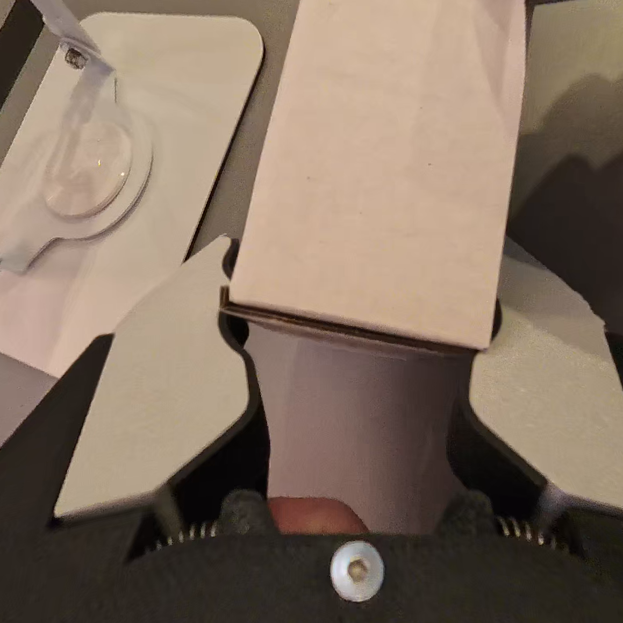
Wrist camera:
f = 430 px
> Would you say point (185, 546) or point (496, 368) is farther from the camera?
Point (496, 368), by depth.
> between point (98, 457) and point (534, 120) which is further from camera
I think point (534, 120).
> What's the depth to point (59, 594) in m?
0.058 m or so.
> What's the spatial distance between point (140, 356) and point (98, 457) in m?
The distance is about 0.021 m.
